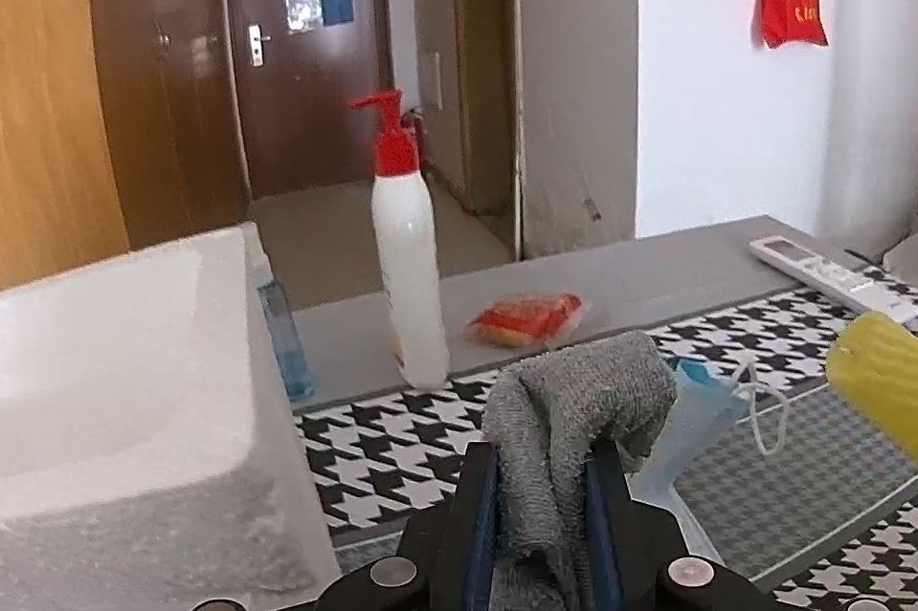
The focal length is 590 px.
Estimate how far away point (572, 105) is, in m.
1.70
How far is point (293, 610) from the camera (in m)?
0.07
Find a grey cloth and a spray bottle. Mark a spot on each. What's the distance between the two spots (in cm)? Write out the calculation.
Grey cloth: pixel (558, 403), depth ≈ 11.9 cm
Spray bottle: pixel (403, 208), depth ≈ 34.8 cm
Difference across the image ≈ 11.7 cm
Depth difference = 34.8 − 11.9 = 22.9 cm
Straight-line distance = √(difference across the image² + depth difference²) = √(11.7² + 22.9²) = 25.7 cm
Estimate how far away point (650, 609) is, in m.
0.07
